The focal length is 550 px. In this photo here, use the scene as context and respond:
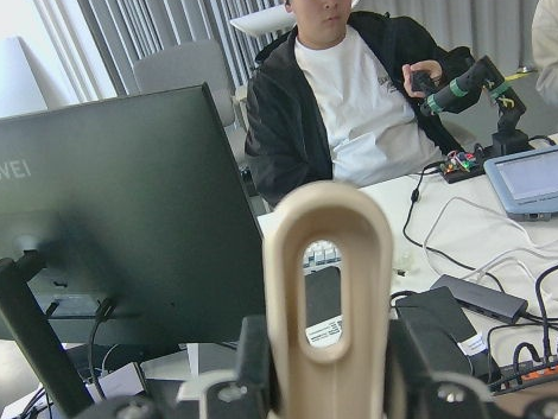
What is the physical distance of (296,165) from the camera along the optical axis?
1490 mm

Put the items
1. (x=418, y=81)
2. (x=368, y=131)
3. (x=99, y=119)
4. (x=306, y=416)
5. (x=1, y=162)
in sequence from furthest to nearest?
(x=368, y=131), (x=418, y=81), (x=1, y=162), (x=99, y=119), (x=306, y=416)

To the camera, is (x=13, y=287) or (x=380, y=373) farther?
(x=13, y=287)

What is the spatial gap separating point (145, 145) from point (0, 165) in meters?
0.19

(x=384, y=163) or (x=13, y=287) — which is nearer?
(x=13, y=287)

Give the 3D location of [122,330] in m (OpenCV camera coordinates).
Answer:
(-0.209, 0.162, 0.732)

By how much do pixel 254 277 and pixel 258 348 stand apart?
0.48m

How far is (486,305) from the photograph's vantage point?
738 millimetres

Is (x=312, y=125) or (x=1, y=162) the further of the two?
(x=312, y=125)

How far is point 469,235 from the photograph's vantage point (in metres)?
0.92

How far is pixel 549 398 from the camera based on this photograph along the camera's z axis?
0.344ft

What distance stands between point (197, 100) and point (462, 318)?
0.47 metres

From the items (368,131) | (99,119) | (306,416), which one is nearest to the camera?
(306,416)

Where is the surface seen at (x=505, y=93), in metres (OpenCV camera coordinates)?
(0.451, -0.232, 1.101)

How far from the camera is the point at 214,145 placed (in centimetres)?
50.9

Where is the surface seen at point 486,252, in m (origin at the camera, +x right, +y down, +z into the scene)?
(0.328, 0.068, 0.867)

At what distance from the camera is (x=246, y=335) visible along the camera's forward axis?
137mm

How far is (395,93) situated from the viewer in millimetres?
1466

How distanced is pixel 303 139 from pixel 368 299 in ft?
4.54

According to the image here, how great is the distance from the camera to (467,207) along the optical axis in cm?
100.8

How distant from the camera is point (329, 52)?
1.42 metres

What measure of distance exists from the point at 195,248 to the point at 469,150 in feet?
3.10

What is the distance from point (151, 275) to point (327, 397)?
52.3 centimetres
